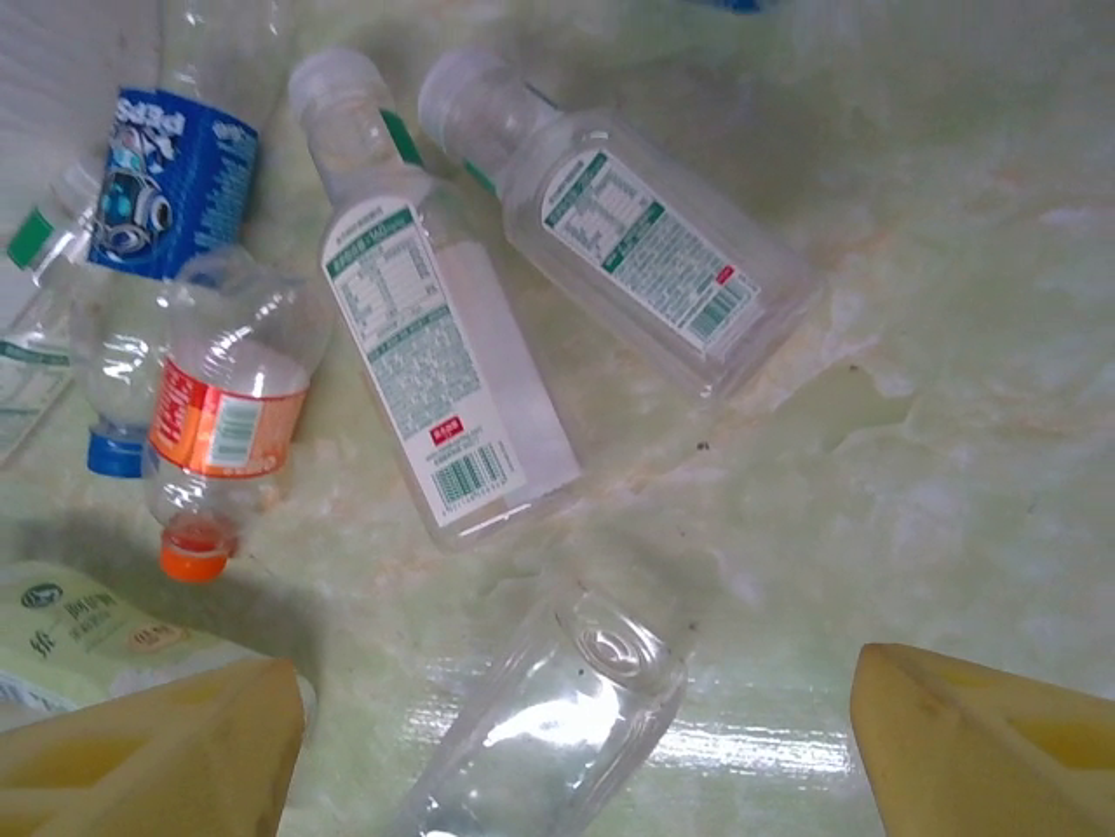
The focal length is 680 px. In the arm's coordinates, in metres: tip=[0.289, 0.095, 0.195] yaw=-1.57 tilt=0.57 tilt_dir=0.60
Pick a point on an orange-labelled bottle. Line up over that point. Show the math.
Orange-labelled bottle: at (218, 410)
Where the gripper would land: (733, 523)
Gap right in the picture ≈ -0.192 m
Gap up in the picture ≈ 0.050 m
Picture right, in the arm's axes = (cos(yaw), sin(yaw)) = (cos(-1.57), sin(-1.57)) = (0.001, -1.000)
Picture up, in the arm's axes = (-sin(yaw), cos(yaw)) = (1.000, 0.001)
Move = gap right × picture right + gap up × picture up = -0.192 × (0.001, -1.000) + 0.050 × (1.000, 0.001) = (0.050, 0.192) m
Target = tip + move = (0.289, 0.095) + (0.050, 0.192) = (0.339, 0.287) m
Distance to move = √(0.050² + 0.192²) = 0.198 m
Already lined up (within 0.02 m)? 0.198 ≥ 0.02, so no
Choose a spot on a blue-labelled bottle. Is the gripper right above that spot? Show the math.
Blue-labelled bottle: at (164, 173)
Where the gripper would land: (733, 523)
Gap right in the picture ≈ -0.222 m
Gap up in the picture ≈ 0.152 m
Picture right, in the arm's axes = (cos(yaw), sin(yaw)) = (cos(-1.57), sin(-1.57)) = (0.001, -1.000)
Picture up, in the arm's axes = (-sin(yaw), cos(yaw)) = (1.000, 0.001)
Move = gap right × picture right + gap up × picture up = -0.222 × (0.001, -1.000) + 0.152 × (1.000, 0.001) = (0.152, 0.222) m
Target = tip + move = (0.289, 0.095) + (0.152, 0.222) = (0.441, 0.317) m
Distance to move = √(0.152² + 0.222²) = 0.269 m
Lined up (within 0.02 m)? 0.269 ≥ 0.02, so no
